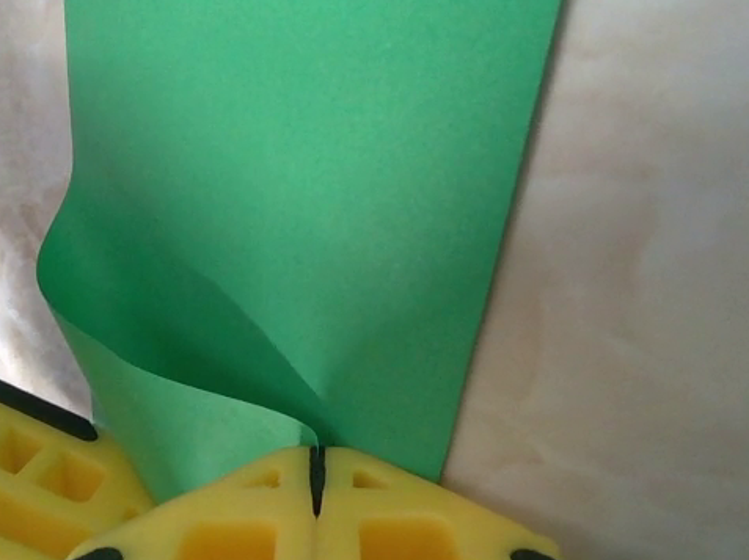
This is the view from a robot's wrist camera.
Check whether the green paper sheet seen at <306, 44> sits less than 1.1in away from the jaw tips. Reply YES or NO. NO
